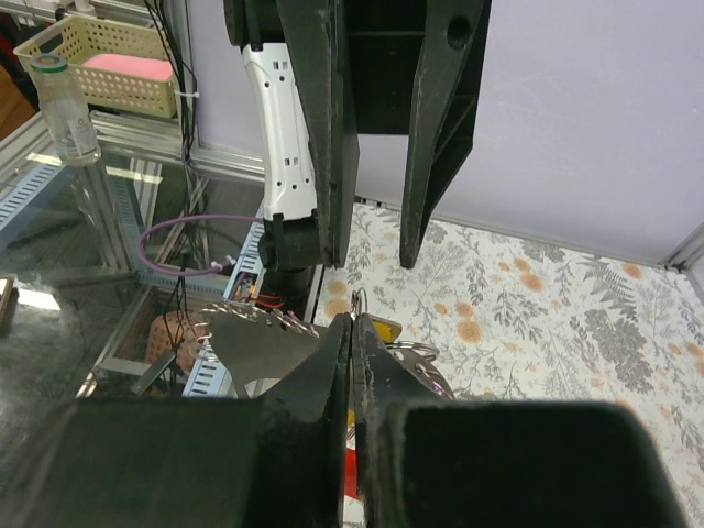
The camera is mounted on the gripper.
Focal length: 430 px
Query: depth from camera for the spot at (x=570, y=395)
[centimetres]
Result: Approx. 60.9 centimetres
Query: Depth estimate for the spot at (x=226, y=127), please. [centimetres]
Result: Approx. 80.2 centimetres
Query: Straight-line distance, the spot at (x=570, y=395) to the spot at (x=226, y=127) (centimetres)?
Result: Approx. 73.3 centimetres
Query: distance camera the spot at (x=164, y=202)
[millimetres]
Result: Approx. 721 millimetres
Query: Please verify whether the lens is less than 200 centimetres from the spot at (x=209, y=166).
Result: Yes
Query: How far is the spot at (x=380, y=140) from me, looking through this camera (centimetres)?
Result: Approx. 79.6 centimetres
